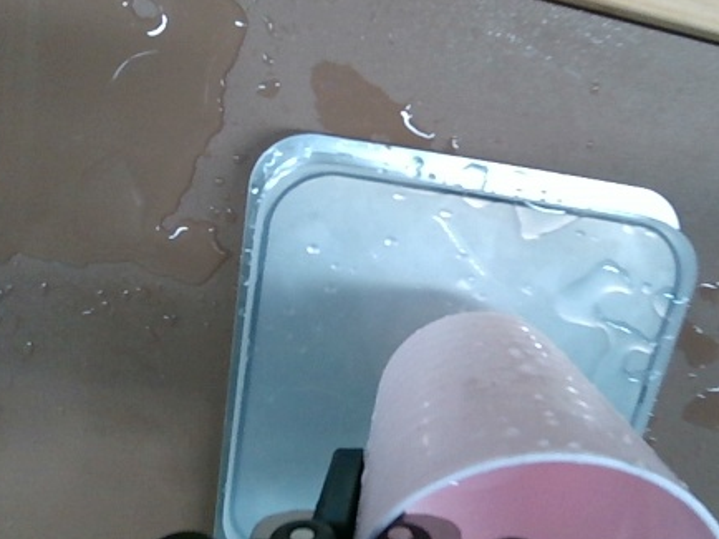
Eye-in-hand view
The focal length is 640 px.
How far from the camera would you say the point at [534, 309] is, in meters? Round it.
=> 0.20 m.
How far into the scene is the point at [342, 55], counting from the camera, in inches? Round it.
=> 8 in.
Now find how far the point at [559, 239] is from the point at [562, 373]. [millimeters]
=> 60 mm.
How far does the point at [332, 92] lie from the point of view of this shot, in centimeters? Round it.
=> 22 cm.
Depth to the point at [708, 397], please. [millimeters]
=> 261 mm.
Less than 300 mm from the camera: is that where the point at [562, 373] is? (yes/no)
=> Yes.
